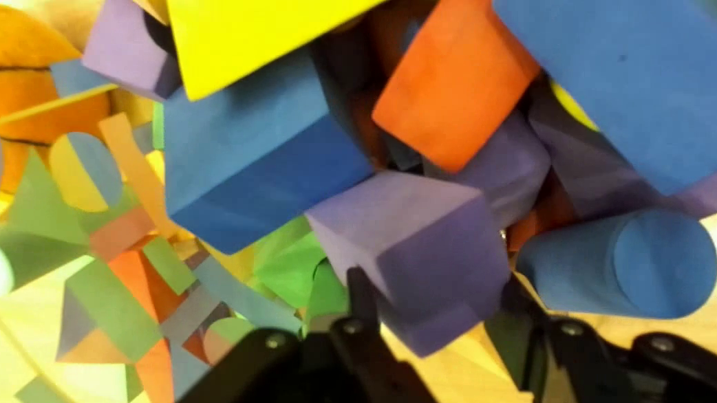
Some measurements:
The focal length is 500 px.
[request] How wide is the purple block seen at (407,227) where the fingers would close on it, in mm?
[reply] 41 millimetres
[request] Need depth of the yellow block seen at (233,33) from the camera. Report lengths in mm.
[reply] 159 millimetres
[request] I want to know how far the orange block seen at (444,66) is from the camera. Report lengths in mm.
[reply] 165 millimetres
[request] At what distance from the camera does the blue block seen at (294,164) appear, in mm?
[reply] 178 millimetres
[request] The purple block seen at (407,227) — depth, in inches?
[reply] 5.8 inches
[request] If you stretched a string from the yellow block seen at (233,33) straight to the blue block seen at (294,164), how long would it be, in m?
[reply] 0.046 metres
